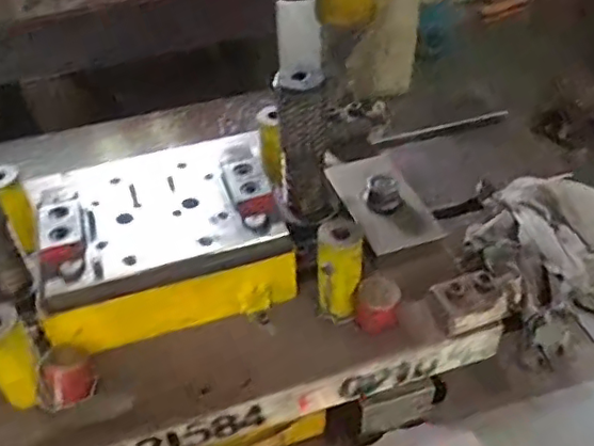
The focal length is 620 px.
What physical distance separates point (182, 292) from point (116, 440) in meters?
0.143

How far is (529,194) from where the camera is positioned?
0.828 meters

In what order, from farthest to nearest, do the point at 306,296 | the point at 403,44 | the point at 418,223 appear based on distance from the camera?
the point at 403,44 → the point at 418,223 → the point at 306,296

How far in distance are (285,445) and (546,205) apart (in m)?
0.468

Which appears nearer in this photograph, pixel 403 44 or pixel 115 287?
pixel 115 287

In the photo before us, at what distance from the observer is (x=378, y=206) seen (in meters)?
0.687

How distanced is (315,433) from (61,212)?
340 mm

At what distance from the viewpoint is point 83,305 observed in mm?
546

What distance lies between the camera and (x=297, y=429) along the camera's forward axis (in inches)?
24.89

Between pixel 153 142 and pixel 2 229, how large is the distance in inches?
36.59

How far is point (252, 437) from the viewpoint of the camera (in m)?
0.566

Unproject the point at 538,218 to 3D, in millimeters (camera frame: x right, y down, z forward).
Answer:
(313, -6, 814)

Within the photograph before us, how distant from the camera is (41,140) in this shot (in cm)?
148.7

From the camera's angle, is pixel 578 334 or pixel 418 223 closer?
pixel 418 223

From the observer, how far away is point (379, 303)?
569mm

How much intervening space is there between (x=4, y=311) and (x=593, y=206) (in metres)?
0.719

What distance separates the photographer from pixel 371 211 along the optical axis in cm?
68.9

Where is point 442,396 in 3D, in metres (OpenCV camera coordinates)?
(0.159, 0.191, 0.685)

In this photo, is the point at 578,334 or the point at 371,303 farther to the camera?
the point at 578,334

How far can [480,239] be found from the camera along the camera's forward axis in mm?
826

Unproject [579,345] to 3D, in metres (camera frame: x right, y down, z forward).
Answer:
(0.334, 0.145, 0.743)

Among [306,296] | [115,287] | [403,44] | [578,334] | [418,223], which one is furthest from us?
[403,44]

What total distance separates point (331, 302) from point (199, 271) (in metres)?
0.127
